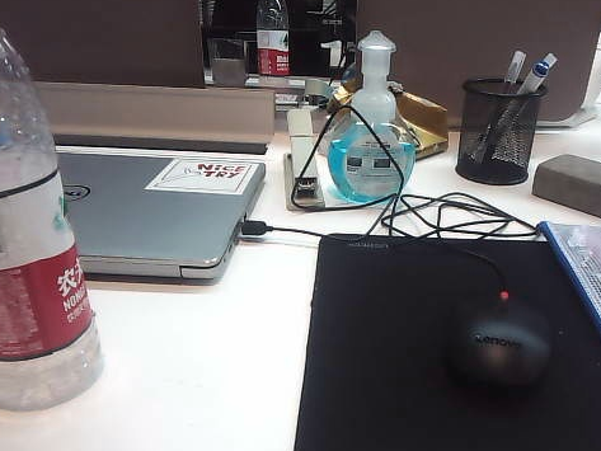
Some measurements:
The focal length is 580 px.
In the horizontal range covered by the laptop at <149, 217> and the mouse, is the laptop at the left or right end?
left
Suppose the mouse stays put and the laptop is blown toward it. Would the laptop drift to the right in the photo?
yes
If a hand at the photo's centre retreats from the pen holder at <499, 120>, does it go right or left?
left
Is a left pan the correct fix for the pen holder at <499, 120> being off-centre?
no
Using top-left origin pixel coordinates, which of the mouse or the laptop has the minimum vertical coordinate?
the laptop
